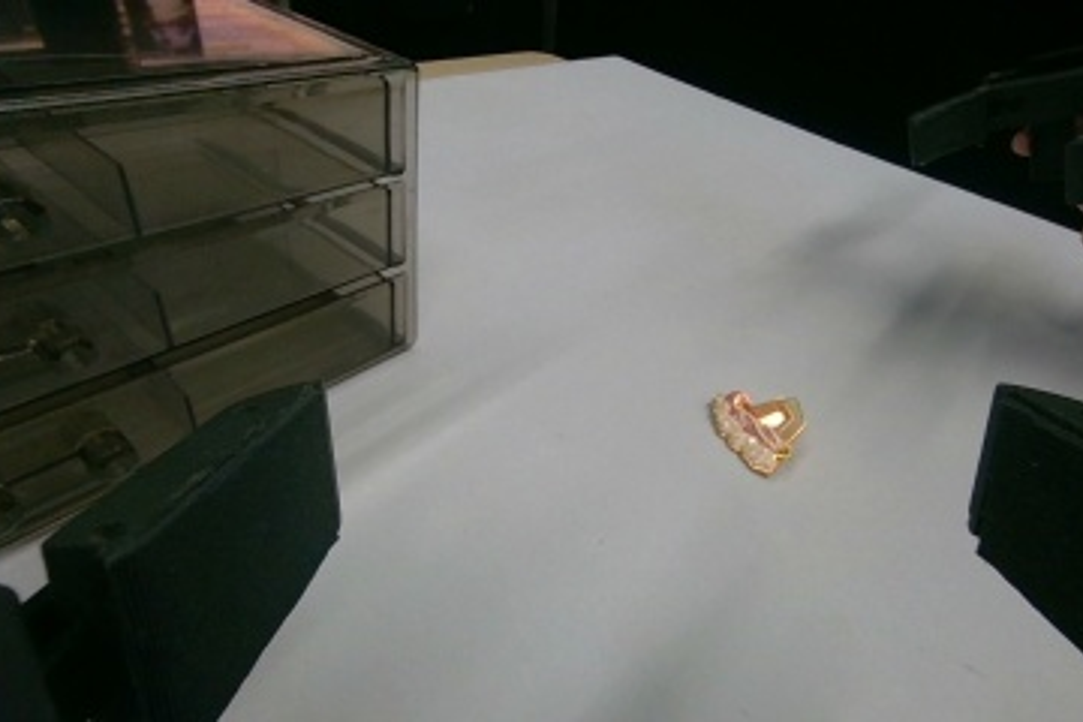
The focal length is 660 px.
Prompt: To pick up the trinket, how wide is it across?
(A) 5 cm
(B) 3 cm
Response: (B)

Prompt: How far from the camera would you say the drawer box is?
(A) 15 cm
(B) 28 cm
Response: (A)

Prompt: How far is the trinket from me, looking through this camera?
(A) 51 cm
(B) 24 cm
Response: (B)

